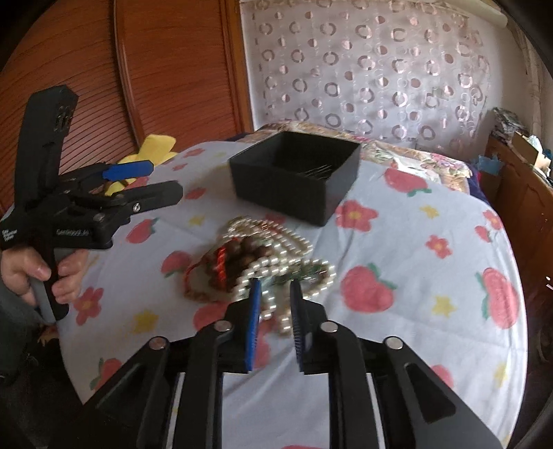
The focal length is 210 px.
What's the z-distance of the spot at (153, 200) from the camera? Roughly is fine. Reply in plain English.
Measured from the camera, the spot at (153, 200) is 13 centimetres away.
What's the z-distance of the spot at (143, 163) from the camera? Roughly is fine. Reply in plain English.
Measured from the camera, the spot at (143, 163) is 20 centimetres away.
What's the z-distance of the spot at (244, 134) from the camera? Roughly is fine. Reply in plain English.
Measured from the camera, the spot at (244, 134) is 130 centimetres away.
